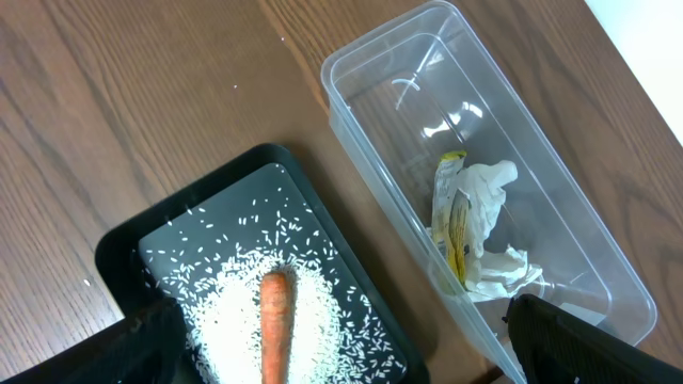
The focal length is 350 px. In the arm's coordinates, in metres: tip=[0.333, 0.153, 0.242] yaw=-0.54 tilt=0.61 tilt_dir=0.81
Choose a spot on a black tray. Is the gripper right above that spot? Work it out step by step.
Black tray: at (123, 251)
Spot straight below the gripper: (304, 262)
Offset right in the picture ≈ -0.165 m
Offset up in the picture ≈ 0.009 m
Picture right, in the arm's axes = (cos(yaw), sin(yaw)) = (cos(-0.54), sin(-0.54)) = (0.858, -0.514)
Picture up, in the arm's axes = (-sin(yaw), cos(yaw)) = (0.514, 0.858)
Move = offset right · picture right + offset up · picture up = -0.165 · (0.858, -0.514) + 0.009 · (0.514, 0.858) = (-0.137, 0.093) m
Goal = tip + move = (0.333, 0.153) + (-0.137, 0.093) = (0.196, 0.246) m
Length of the move = √((-0.137)² + 0.093²) = 0.166 m
Lined up (within 0.02 m)? 0.166 ≥ 0.02, so no
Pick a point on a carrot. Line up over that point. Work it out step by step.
Carrot: at (275, 331)
Spot straight below the gripper: (304, 262)
Offset right in the picture ≈ -0.025 m
Offset up in the picture ≈ -0.062 m
Picture right, in the arm's axes = (cos(yaw), sin(yaw)) = (cos(-0.54), sin(-0.54)) = (0.858, -0.514)
Picture up, in the arm's axes = (-sin(yaw), cos(yaw)) = (0.514, 0.858)
Move = offset right · picture right + offset up · picture up = -0.025 · (0.858, -0.514) + (-0.062) · (0.514, 0.858) = (-0.053, -0.040) m
Goal = tip + move = (0.333, 0.153) + (-0.053, -0.040) = (0.280, 0.113) m
Length of the move = √((-0.053)² + (-0.040)²) = 0.066 m
Already lined up (within 0.02 m)? 0.066 ≥ 0.02, so no
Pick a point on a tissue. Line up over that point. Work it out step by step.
Tissue: at (489, 187)
Spot straight below the gripper: (304, 262)
Offset right in the picture ≈ 0.169 m
Offset up in the picture ≈ 0.071 m
Picture right, in the arm's axes = (cos(yaw), sin(yaw)) = (cos(-0.54), sin(-0.54)) = (0.858, -0.514)
Picture up, in the arm's axes = (-sin(yaw), cos(yaw)) = (0.514, 0.858)
Move = offset right · picture right + offset up · picture up = 0.169 · (0.858, -0.514) + 0.071 · (0.514, 0.858) = (0.181, -0.026) m
Goal = tip + move = (0.333, 0.153) + (0.181, -0.026) = (0.514, 0.127) m
Length of the move = √(0.181² + (-0.026)²) = 0.183 m
Already lined up (within 0.02 m)? 0.183 ≥ 0.02, so no
